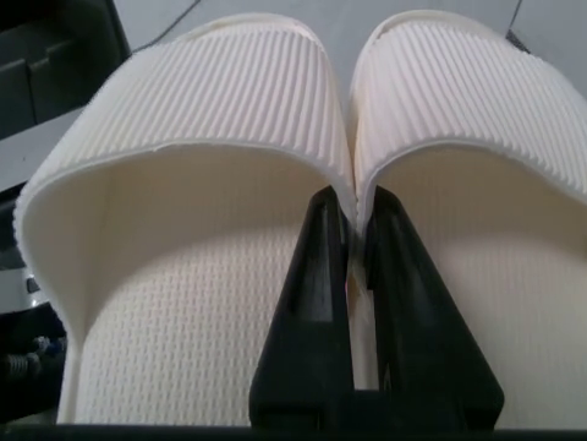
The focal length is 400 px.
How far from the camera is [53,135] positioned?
366mm

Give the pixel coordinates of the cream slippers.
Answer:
[218, 135]

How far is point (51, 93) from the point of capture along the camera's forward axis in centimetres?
38.3

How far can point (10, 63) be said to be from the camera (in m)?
0.394

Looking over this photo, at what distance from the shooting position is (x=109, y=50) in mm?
399

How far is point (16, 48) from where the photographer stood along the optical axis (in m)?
0.399

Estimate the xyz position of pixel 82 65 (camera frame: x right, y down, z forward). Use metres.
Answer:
(-0.199, -0.147, 0.394)

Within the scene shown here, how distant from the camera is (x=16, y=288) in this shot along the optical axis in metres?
0.344

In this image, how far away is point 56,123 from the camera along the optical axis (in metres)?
0.371

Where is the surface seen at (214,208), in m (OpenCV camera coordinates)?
(-0.033, -0.005, 0.173)

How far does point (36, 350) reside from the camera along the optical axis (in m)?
0.335
